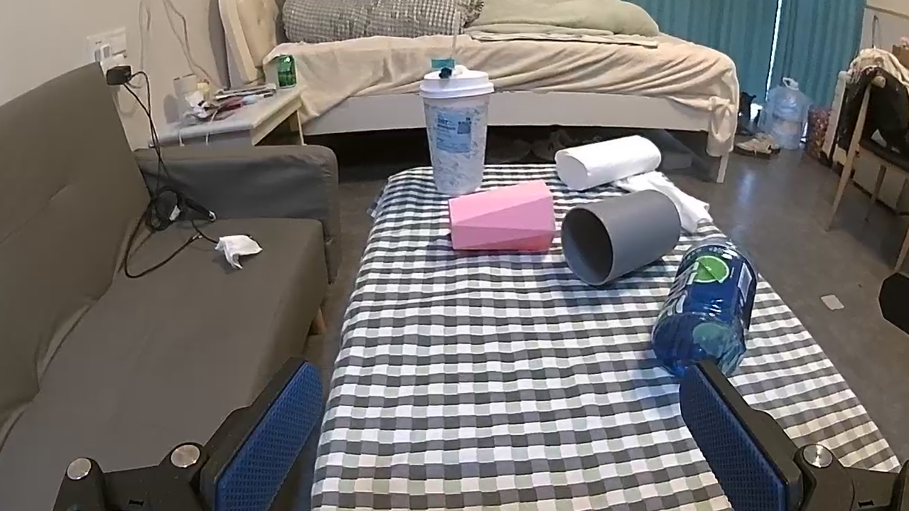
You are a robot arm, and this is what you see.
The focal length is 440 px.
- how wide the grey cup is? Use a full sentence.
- To grasp the grey cup, the gripper must open about 65 millimeters.
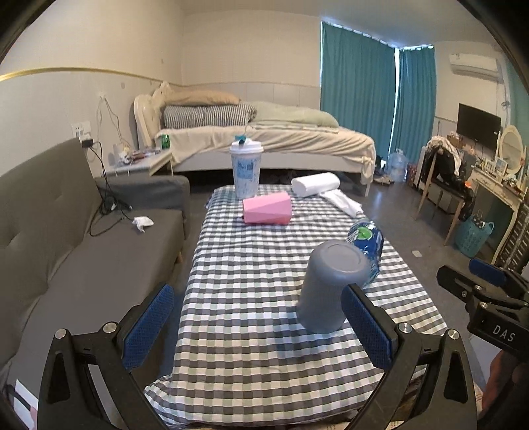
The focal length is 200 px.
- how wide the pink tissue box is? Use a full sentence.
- To grasp the pink tissue box, the gripper must open about 59 millimeters.
